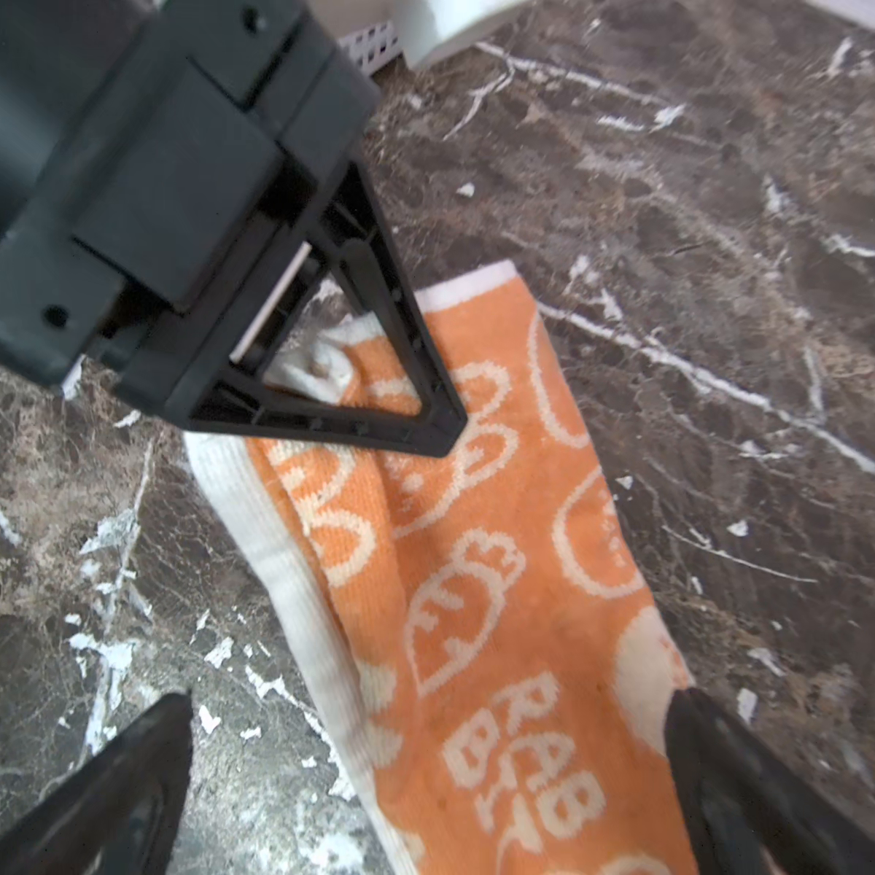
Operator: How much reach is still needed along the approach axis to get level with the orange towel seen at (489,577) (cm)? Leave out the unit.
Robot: 7.4
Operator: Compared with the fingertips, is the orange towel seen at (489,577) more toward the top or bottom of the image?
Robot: top
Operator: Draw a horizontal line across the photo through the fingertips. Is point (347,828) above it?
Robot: no
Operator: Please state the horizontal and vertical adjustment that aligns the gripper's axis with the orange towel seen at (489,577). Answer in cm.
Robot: 2.3 to the right and 3.3 down
